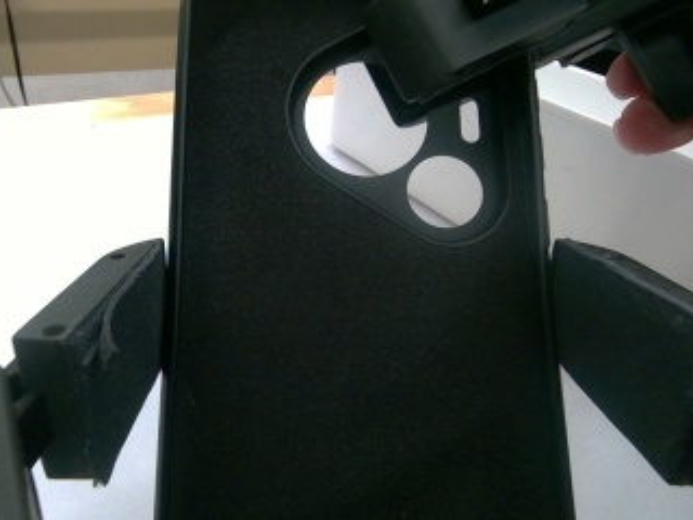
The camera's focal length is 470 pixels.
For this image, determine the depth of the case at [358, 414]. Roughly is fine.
It's roughly 3 inches from the lens.
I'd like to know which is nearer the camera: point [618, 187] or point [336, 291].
Point [336, 291] is the nearer one.
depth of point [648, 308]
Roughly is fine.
Roughly 3 inches.
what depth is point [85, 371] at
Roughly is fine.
Roughly 2 inches from the viewpoint.
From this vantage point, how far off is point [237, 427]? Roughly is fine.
About 3 inches.
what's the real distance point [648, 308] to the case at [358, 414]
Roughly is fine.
Around 2 inches, point to point.
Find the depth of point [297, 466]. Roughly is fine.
Somewhere near 3 inches.
